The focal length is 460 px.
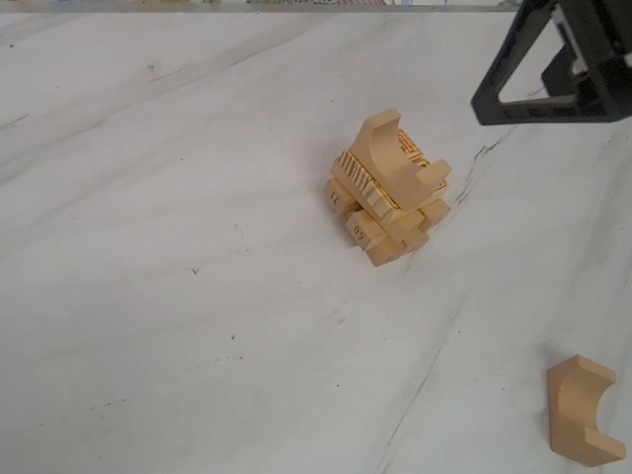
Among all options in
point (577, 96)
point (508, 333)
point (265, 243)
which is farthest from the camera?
point (508, 333)

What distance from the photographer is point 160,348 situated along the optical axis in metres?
0.281

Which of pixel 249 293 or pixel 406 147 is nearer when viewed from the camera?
pixel 249 293

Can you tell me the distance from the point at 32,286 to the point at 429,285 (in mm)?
287

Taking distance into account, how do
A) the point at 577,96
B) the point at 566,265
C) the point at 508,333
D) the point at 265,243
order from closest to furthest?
the point at 577,96
the point at 265,243
the point at 508,333
the point at 566,265

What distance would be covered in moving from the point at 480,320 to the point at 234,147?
236 millimetres

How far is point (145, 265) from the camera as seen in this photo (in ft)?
1.011

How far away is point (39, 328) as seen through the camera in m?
0.262

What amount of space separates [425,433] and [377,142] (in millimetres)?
184

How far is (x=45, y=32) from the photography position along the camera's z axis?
39.6 centimetres

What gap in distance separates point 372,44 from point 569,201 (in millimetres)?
258

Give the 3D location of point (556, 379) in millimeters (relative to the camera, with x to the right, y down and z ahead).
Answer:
(172, 97, 360)

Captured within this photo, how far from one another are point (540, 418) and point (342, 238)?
18.4 cm

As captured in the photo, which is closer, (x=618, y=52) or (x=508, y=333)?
(x=618, y=52)

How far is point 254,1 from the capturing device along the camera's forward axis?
55.8cm

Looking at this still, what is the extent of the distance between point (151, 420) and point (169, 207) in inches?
5.75

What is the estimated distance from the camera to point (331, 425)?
0.293 meters

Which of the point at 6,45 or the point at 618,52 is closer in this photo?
the point at 618,52

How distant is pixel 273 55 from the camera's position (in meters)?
0.478

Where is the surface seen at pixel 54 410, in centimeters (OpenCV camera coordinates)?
(-14.7, 9.1, 24.3)

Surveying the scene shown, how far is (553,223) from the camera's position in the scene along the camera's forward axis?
0.470 meters

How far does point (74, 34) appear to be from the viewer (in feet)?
1.332

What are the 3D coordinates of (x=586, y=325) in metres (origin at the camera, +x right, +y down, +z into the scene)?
(0.219, 0.069, 0.411)
